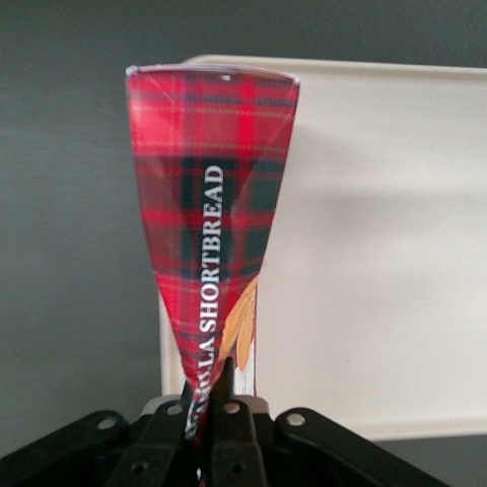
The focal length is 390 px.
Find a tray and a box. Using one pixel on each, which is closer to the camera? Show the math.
Tray: pixel (418, 244), depth ≈ 27.6 cm
Box: pixel (212, 218), depth ≈ 10.0 cm
Comparison: 10.0 < 27.6
Answer: box
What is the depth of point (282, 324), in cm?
27.9
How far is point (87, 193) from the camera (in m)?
0.247
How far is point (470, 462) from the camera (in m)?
0.328
